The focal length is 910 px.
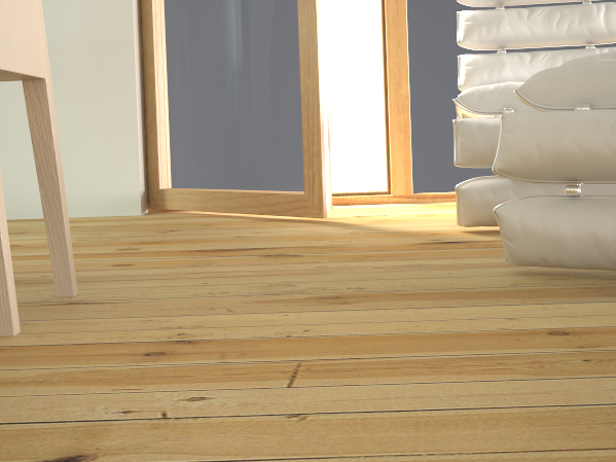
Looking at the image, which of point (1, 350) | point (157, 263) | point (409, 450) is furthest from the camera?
point (157, 263)

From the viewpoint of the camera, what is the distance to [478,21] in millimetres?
2944

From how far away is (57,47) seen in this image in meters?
3.30

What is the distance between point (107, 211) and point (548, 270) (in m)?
2.02

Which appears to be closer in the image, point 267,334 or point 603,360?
point 603,360

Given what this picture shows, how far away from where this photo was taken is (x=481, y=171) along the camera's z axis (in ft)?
11.4

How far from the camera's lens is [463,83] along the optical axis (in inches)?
115

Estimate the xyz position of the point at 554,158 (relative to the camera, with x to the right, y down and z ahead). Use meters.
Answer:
(0.43, -0.13, 1.60)

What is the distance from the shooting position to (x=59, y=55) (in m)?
3.30

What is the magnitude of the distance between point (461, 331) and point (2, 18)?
84 centimetres

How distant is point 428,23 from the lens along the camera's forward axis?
3.41 metres

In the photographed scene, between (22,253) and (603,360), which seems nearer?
(603,360)

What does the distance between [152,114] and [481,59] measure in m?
1.25

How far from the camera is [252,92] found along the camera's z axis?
9.85ft

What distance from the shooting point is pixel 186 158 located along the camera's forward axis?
3296mm

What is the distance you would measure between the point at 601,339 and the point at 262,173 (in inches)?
76.1

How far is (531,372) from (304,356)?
27 cm

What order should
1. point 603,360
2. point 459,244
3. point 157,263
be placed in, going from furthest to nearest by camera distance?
1. point 459,244
2. point 157,263
3. point 603,360

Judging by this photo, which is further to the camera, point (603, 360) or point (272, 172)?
point (272, 172)

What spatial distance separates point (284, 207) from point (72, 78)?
3.28 ft

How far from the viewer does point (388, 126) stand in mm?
3484

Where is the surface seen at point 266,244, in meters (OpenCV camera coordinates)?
(-0.10, 0.03, 2.31)

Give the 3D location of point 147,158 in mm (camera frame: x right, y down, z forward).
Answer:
(-612, -275, 3467)
